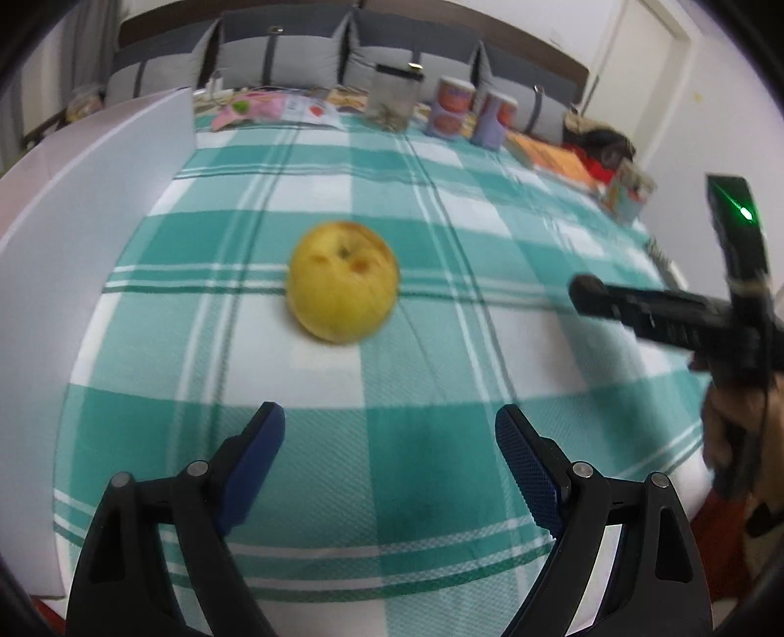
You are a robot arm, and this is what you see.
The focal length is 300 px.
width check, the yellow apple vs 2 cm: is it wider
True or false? true
